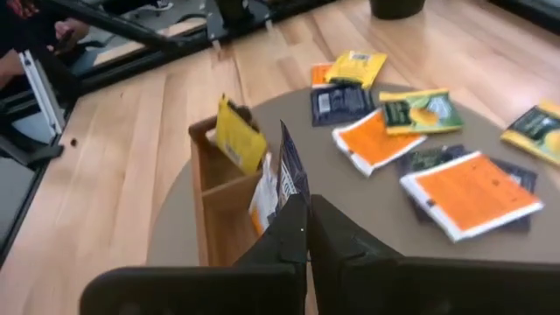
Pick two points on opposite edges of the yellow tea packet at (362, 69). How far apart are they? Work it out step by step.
Physical size ≈ 6.4 cm
Opposite edges: (331, 67), (379, 71)
Apparent size = √((379 - 331)² + (71 - 67)²) = 48 px
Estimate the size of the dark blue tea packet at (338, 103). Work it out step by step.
Physical size ≈ 7.3 cm
Opposite edges: (312, 108), (371, 99)
Apparent size = √((371 - 312)² + (108 - 99)²) = 60 px
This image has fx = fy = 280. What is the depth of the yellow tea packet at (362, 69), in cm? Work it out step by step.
Distance = focal length × physical size / apparent size = 280 × 6.4 / 48 = 37.3 cm
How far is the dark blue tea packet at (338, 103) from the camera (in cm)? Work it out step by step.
Distance = focal length × physical size / apparent size = 280 × 7.3 / 60 = 34.1 cm
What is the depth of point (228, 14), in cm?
53.0
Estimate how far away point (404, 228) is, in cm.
24.1
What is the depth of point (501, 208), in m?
0.21
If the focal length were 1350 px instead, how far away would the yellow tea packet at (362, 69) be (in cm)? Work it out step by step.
Distance = focal length × physical size / apparent size = 1350 × 6.4 / 48 = 180.0 cm
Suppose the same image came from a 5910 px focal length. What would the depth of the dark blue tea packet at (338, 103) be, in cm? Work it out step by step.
Distance = focal length × physical size / apparent size = 5910 × 7.3 / 60 = 719.0 cm
